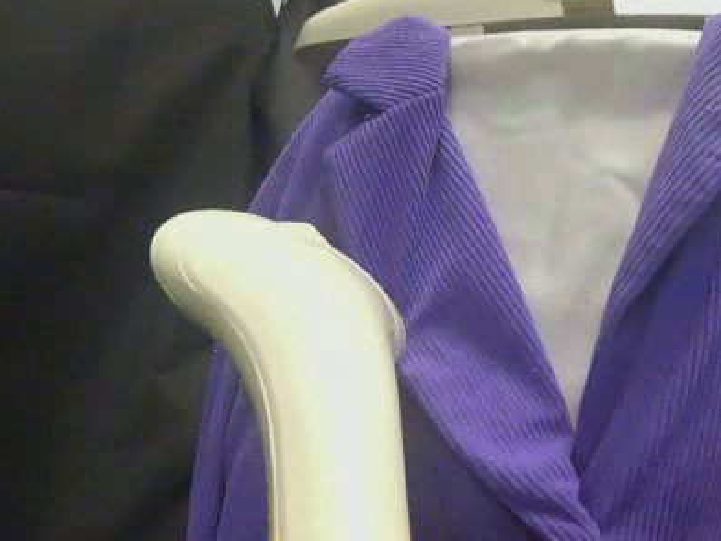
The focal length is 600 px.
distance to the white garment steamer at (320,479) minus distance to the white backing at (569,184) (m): -0.133
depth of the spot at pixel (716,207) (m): 0.198
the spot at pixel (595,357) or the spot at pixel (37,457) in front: spot at pixel (595,357)
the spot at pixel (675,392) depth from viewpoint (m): 0.193
